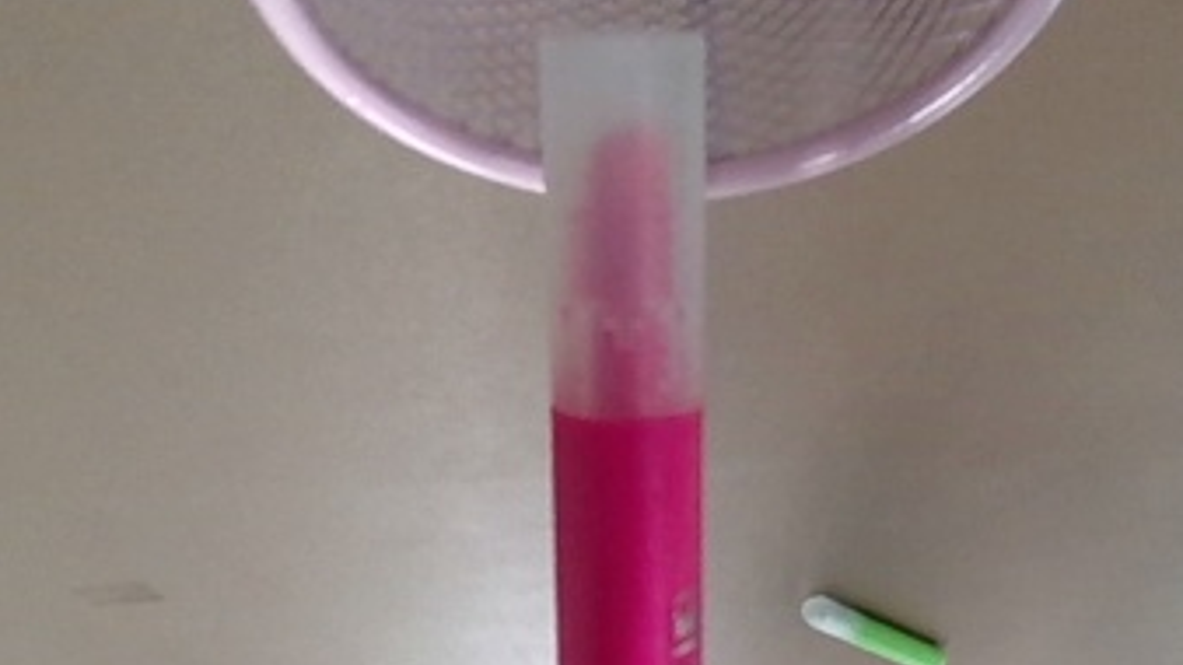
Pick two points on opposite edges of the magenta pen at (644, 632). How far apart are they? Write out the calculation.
Real span ≈ 1.4 cm
Opposite edges: (557, 635), (701, 631)
Span in pixels = √((701 - 557)² + (635 - 631)²) = 144 px
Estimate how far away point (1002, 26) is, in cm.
15.4
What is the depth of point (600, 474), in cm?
12.3
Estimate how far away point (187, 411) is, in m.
0.413
